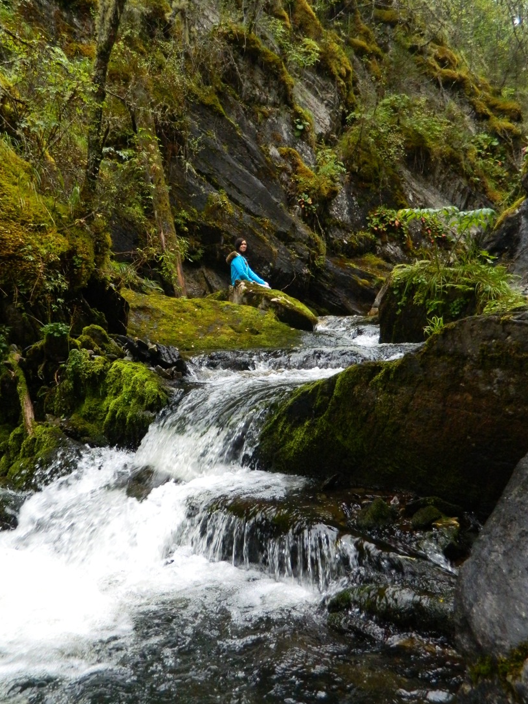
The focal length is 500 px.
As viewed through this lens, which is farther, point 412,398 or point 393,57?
point 393,57

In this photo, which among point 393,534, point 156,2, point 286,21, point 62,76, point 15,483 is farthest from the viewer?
point 286,21

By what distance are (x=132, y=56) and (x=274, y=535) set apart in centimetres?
1327

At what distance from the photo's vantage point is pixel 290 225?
50.0 ft

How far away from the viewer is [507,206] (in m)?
10.6

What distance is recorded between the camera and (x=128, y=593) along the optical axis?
3.72 m

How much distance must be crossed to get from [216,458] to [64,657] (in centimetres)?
272

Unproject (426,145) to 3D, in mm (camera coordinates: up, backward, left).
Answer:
(8400, -20302, -6600)

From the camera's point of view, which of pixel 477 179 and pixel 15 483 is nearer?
pixel 15 483

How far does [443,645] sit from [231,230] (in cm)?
1237

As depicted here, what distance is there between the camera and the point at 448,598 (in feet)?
9.79

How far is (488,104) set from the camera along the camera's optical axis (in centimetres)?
2377

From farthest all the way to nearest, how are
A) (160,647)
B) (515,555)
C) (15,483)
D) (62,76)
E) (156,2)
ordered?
(156,2) → (62,76) → (15,483) → (160,647) → (515,555)

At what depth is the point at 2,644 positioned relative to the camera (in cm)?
309

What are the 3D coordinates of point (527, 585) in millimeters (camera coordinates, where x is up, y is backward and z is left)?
(-935, -2040, -1053)

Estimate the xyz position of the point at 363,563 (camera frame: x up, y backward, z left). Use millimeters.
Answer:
(-1426, -3412, -669)

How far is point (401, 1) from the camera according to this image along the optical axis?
72.4 feet

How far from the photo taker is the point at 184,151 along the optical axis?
46.0 ft

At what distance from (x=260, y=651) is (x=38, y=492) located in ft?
11.2

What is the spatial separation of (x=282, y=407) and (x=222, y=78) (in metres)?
14.6

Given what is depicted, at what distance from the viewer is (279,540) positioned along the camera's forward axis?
3.83 meters

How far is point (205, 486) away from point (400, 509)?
1974mm

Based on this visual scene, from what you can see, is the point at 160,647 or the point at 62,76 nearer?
the point at 160,647
